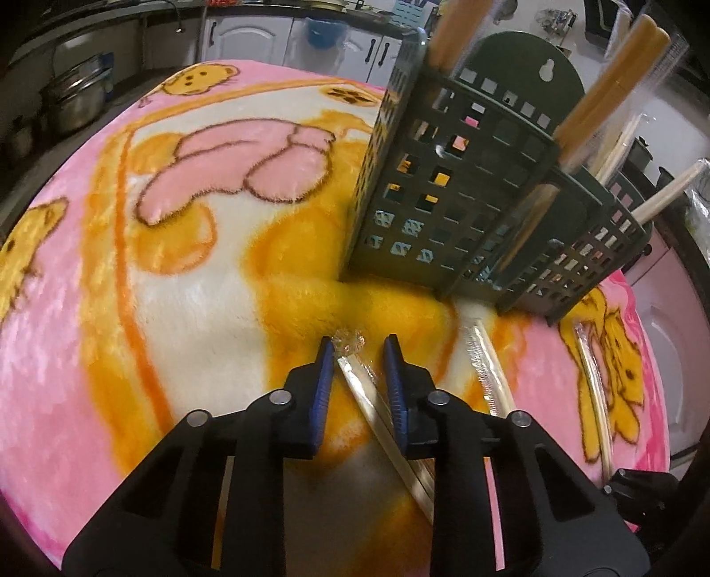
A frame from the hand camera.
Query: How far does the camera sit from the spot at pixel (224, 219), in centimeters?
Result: Maybe 14.4 centimeters.
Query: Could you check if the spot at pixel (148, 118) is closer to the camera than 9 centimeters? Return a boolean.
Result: False
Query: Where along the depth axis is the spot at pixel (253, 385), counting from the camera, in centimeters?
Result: About 9.9 centimeters.
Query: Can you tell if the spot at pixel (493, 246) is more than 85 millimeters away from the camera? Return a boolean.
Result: True
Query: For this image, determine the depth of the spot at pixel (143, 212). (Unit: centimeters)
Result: The camera is 13.0 centimeters from the spot at pixel (143, 212).
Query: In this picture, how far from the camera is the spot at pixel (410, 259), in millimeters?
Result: The depth is 135 millimeters.
